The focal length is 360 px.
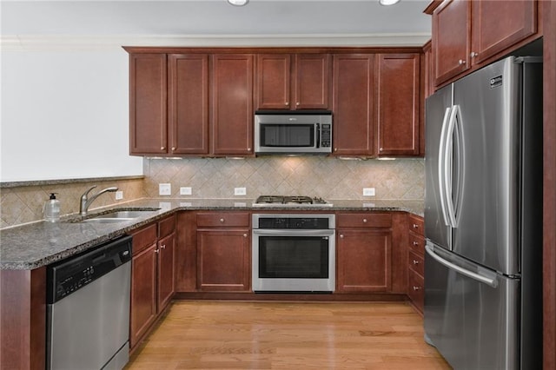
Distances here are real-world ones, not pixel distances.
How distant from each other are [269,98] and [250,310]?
6.66 feet

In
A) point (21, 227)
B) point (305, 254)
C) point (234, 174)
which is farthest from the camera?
point (234, 174)

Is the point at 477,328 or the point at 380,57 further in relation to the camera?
the point at 380,57

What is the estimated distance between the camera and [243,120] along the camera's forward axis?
3582 millimetres

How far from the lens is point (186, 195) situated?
3.95m

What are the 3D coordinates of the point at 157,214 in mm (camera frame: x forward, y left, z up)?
(2732, 923, -223)

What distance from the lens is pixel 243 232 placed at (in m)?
3.32

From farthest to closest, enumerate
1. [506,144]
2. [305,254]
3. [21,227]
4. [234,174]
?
[234,174], [305,254], [21,227], [506,144]

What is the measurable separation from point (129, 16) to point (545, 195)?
3.53 m

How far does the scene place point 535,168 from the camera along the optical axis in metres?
1.58

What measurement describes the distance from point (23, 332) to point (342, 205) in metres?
2.64

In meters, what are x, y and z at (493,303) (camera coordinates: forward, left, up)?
(1.71, -1.03, -0.57)

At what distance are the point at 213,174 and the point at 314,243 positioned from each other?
1400mm

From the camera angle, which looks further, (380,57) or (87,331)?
(380,57)

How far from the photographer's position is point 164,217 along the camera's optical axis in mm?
2930

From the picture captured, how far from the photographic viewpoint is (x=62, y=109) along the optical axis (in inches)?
157

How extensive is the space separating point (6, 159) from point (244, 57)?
9.60ft

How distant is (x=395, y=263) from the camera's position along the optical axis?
10.8 feet

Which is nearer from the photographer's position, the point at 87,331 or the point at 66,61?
the point at 87,331

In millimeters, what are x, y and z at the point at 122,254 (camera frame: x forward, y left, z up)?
(2025, 881, -397)

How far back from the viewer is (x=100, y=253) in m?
1.78

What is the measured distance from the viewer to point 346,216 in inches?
130

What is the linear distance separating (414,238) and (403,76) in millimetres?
1608
